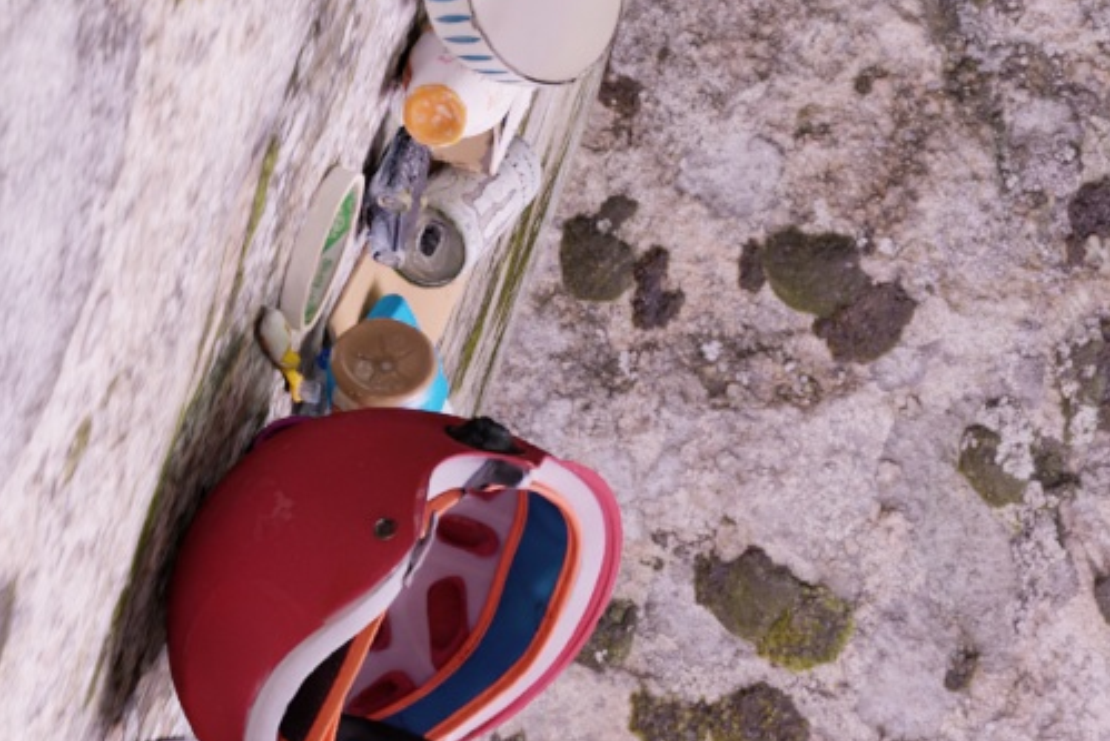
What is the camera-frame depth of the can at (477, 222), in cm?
127.7
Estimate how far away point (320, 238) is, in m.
1.02
